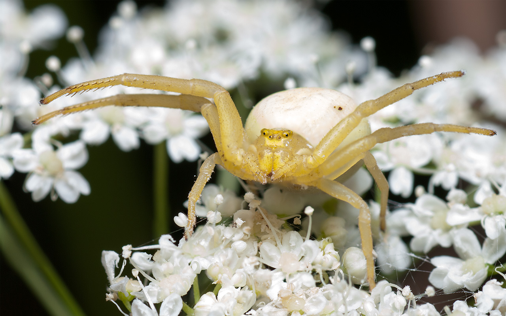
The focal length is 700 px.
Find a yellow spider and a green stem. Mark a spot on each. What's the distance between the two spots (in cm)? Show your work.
Yellow spider: at (281, 135), depth ~ 3.5 cm
Green stem: at (161, 190), depth ~ 4.3 cm
Gap across the image ~ 0.8 cm
Depth gap = 4.3 - 3.5 = 0.8 cm
Straight-line distance = sqrt(gap across the image**2 + depth gap**2) = sqrt(0.8**2 + 0.8**2) = 1.1 cm
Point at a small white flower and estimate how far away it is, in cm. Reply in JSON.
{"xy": [54, 170], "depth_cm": 4.0}
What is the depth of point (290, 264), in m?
0.03
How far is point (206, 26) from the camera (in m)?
0.05
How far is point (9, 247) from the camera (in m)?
0.04
